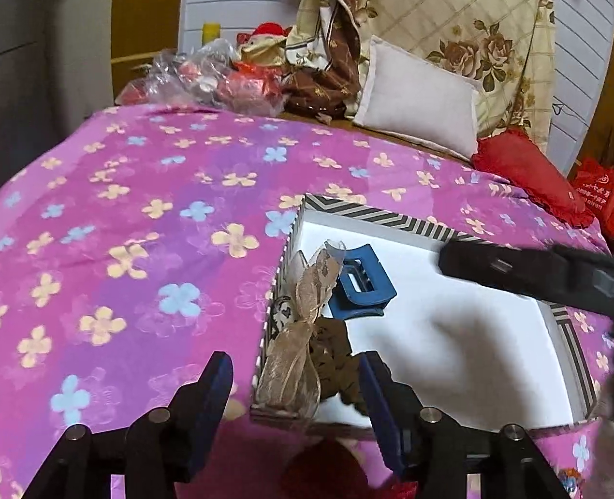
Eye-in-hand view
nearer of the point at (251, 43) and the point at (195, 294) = The point at (195, 294).
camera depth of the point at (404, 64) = 80.3 centimeters.
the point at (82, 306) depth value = 20.3 centimeters.
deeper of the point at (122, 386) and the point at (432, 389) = The point at (432, 389).
